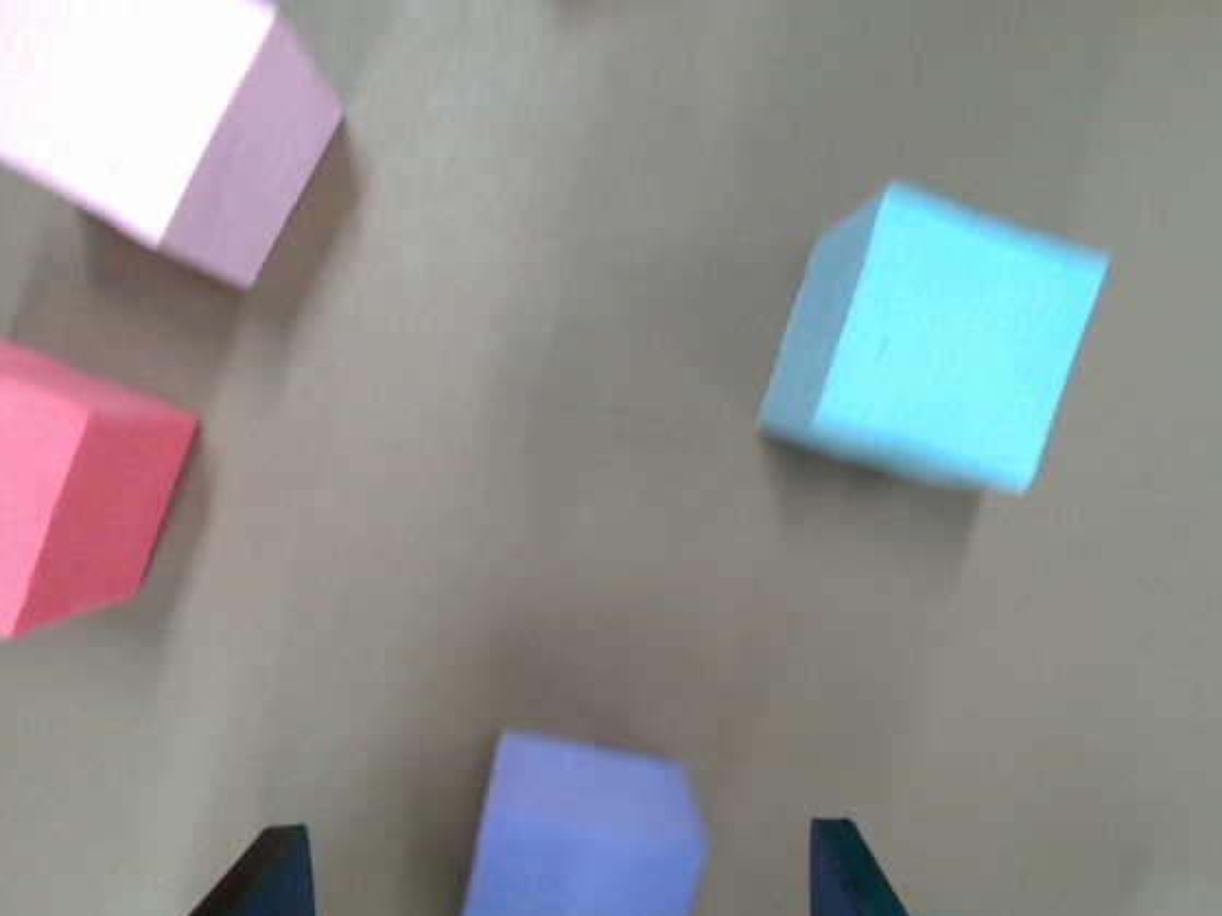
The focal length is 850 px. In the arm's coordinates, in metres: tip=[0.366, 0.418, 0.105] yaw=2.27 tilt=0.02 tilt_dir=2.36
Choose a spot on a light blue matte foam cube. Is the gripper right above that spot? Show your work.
Light blue matte foam cube: pixel (941, 315)
Going straight down, the gripper lands at: (572, 675)
Gap right in the picture: about 0.092 m
Gap up in the picture: about 0.104 m
Picture right, in the arm's axes = (cos(yaw), sin(yaw)) = (cos(2.27), sin(2.27)) = (-0.644, 0.765)
Picture up, in the arm's axes = (-sin(yaw), cos(yaw)) = (-0.765, -0.644)
Move = gap right * picture right + gap up * picture up = 0.092 * (-0.644, 0.765) + 0.104 * (-0.765, -0.644) = (-0.139, 0.003) m
Goal = tip + move = (0.366, 0.418) + (-0.139, 0.003) = (0.227, 0.421) m
Length of the move = sqrt((-0.139)^2 + 0.003^2) = 0.139 m
Lined up (within 0.02 m)? 0.139 >= 0.02, so no
